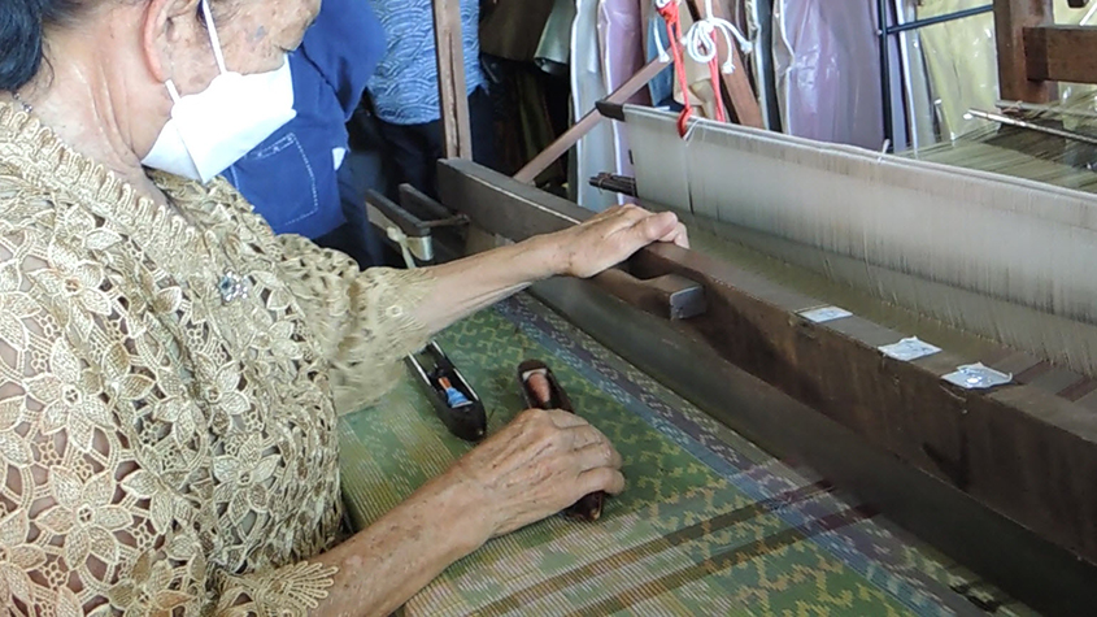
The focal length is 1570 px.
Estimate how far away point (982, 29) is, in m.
2.813
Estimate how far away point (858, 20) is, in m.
2.711
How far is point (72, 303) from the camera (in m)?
1.392
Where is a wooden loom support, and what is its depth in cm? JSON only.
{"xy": [587, 122], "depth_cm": 242.2}
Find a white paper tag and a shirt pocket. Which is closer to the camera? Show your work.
White paper tag: at (978, 377), depth ≈ 128.9 cm
Shirt pocket: at (279, 182), depth ≈ 276.4 cm
Depths: 128.9 < 276.4
Answer: white paper tag
